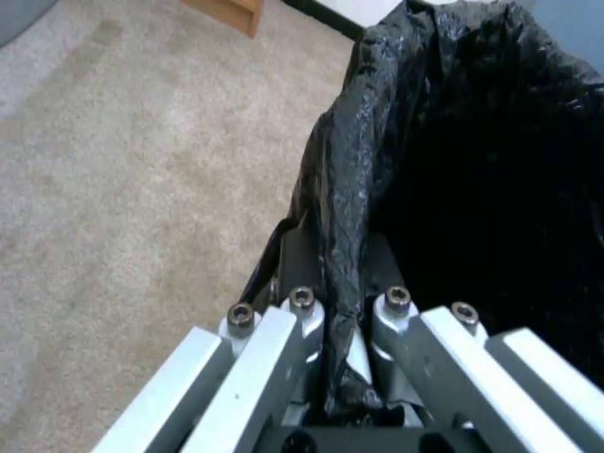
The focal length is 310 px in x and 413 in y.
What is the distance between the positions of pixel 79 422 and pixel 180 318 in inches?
5.07

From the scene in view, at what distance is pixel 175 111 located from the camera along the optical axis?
60.4 cm

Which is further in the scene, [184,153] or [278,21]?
[278,21]

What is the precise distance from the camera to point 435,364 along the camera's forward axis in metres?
0.071

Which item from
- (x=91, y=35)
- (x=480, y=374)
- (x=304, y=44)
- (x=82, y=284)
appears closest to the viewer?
(x=480, y=374)

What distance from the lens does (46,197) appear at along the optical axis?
416 mm

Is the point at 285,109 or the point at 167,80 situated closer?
the point at 167,80

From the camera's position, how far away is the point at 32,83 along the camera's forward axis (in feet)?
1.656

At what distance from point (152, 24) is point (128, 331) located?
60.1 cm

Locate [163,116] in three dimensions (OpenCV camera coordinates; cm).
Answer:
(-26.6, -15.7, 58.5)

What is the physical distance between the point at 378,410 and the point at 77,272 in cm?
43.0

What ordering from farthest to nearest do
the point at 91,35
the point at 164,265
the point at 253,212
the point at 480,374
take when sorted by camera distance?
1. the point at 91,35
2. the point at 253,212
3. the point at 164,265
4. the point at 480,374

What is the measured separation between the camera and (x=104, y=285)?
15.22 inches

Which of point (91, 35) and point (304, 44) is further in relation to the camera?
point (304, 44)

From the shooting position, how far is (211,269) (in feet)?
1.503

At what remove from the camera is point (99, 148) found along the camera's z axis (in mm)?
491

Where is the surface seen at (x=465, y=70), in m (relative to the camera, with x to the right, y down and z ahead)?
(0.088, -0.063, 0.167)

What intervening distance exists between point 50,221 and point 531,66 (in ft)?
1.699

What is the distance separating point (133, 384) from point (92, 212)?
20.1cm

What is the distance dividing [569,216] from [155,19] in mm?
852

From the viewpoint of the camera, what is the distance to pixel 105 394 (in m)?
0.330

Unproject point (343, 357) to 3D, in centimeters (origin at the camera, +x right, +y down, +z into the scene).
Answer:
(1.1, 2.6, 8.2)

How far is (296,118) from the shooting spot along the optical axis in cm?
75.8
